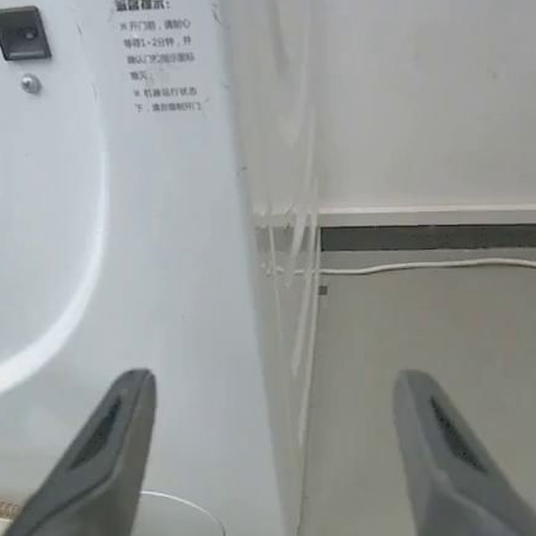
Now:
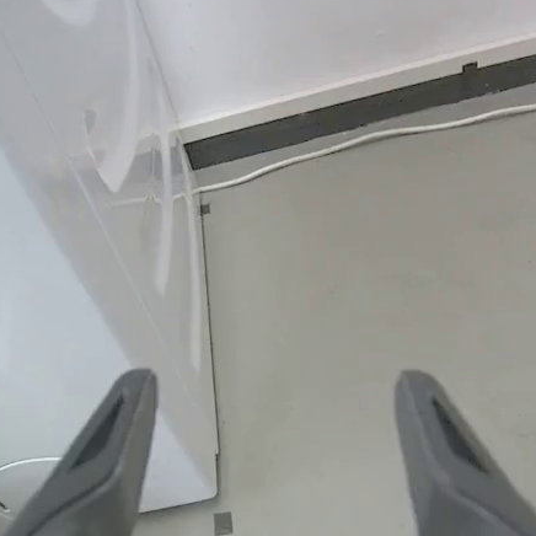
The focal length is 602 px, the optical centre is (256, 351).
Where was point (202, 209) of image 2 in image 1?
[321, 289]
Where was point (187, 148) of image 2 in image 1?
[322, 231]
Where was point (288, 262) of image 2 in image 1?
[394, 360]
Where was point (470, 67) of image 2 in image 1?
out of view
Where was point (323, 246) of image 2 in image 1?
[430, 354]
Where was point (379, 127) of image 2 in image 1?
[502, 254]
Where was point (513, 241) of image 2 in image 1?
out of view
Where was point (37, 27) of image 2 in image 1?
[276, 155]
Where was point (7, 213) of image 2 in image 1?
[231, 307]
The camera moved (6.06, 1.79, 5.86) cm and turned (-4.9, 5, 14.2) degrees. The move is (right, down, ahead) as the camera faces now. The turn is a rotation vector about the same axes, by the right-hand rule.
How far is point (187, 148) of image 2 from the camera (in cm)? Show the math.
Match in image 1: (322, 231)
Lens distortion: small
Without the rotation = (322, 231) rotated by (4.9, -5, -14.2) degrees = (232, 171)
Disparity in x = 232 - 187 = 45 px
Pixels from centre = 232 - 256 = -24 px
Depth = (focal length × move right - pixels from centre × move ahead) / disparity = (602 × 6.06 - (-24) × 5.86) / 45 = (3648.12 - (-140.64)) / 45 = 3788.76 / 45 = 84.2 cm
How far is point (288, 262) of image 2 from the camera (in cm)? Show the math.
Match in image 1: (394, 360)
Lens distortion: small
Without the rotation = (394, 360) rotated by (4.9, -5, -14.2) degrees = (332, 282)
Disparity in x = 332 - 288 = 44 px
Pixels from centre = 332 - 256 = 76 px
Depth = (focal length × move right - pixels from centre × move ahead) / disparity = (602 × 6.06 - 76 × 5.86) / 44 = (3648.12 - 445.36) / 44 = 3202.76 / 44 = 72.8 cm
